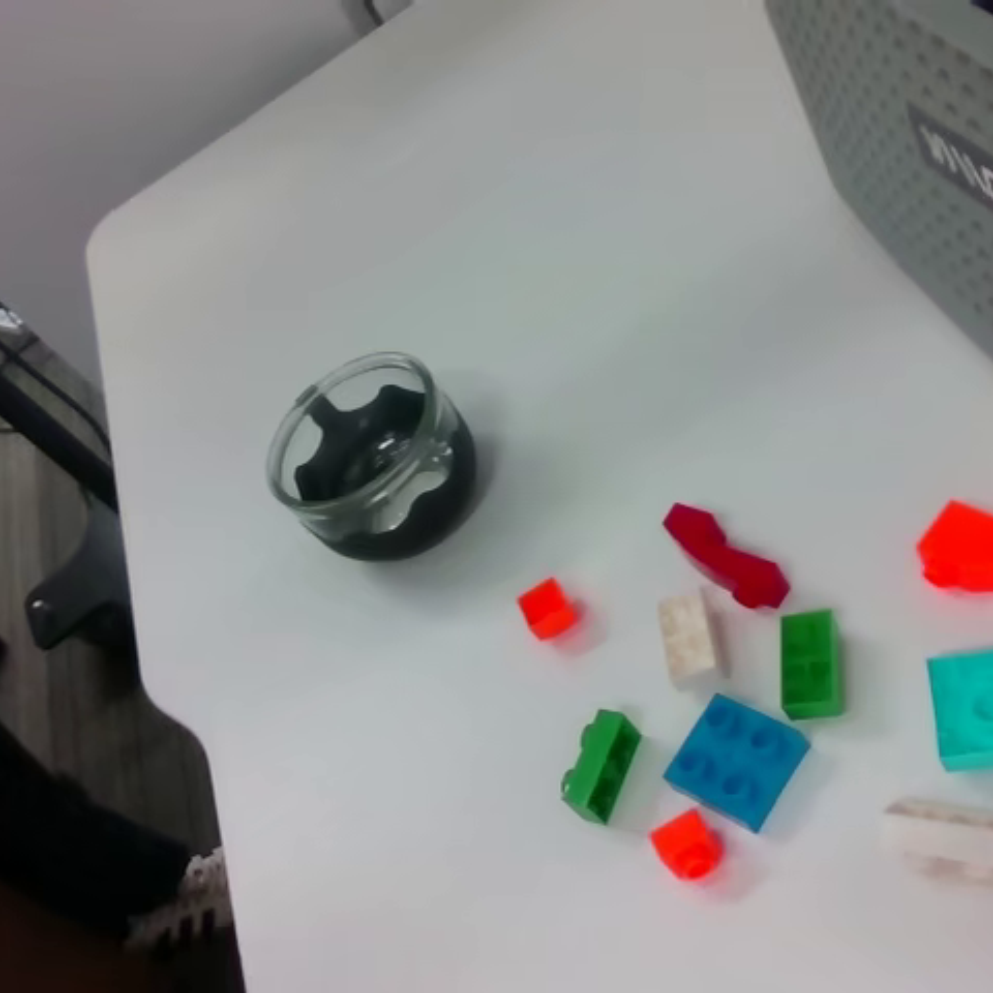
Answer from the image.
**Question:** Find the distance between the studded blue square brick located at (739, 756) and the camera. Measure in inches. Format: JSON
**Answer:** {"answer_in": 14.1}

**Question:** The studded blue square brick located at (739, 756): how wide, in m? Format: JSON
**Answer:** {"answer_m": 0.030}

